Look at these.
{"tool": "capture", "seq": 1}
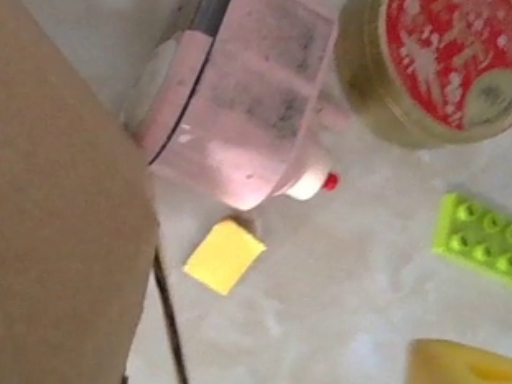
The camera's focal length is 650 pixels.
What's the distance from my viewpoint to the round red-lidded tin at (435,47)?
304 mm

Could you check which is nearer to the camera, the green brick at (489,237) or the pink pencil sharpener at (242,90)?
the pink pencil sharpener

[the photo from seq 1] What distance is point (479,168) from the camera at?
360 mm

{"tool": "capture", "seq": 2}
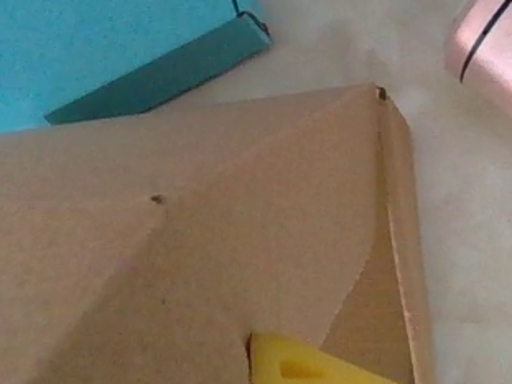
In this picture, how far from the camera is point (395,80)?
251 mm

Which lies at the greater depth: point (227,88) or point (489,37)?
point (227,88)

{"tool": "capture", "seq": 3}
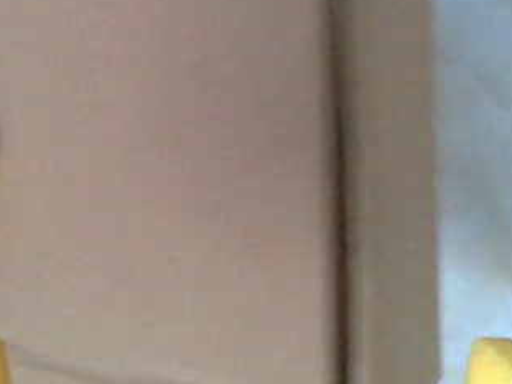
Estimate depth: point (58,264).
160 mm

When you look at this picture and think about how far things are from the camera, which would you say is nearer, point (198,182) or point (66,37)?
point (198,182)

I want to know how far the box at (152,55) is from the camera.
143 mm

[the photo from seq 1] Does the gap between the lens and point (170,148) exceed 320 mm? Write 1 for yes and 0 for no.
0

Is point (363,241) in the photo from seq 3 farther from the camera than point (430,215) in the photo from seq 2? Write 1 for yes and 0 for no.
0

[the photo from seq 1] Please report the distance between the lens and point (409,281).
334 mm

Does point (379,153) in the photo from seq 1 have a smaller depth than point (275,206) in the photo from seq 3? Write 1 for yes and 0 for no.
0

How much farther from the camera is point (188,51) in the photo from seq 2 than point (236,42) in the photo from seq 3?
122 mm

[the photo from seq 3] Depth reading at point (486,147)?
207 mm

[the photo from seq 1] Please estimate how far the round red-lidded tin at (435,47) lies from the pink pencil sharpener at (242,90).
114 mm

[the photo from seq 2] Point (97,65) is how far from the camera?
260 mm

